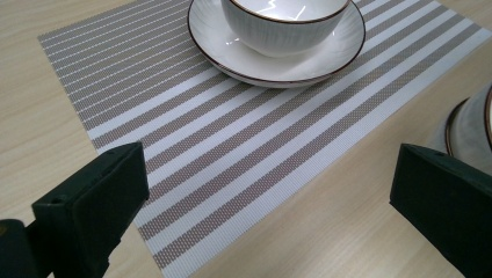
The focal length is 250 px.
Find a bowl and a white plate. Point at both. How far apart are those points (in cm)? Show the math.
Bowl: at (281, 27), depth ≈ 19.3 cm
White plate: at (297, 71), depth ≈ 25.5 cm
Gap across the image ≈ 3.0 cm
Depth gap = 25.5 - 19.3 = 6.2 cm
Straight-line distance = sqrt(gap across the image^2 + depth gap^2) = sqrt(3.0^2 + 6.2^2) = 6.9 cm
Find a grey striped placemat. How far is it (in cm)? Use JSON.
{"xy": [241, 140], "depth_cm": 22.3}
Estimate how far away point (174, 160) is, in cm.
21.1
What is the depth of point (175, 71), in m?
0.260
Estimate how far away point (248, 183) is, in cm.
20.4
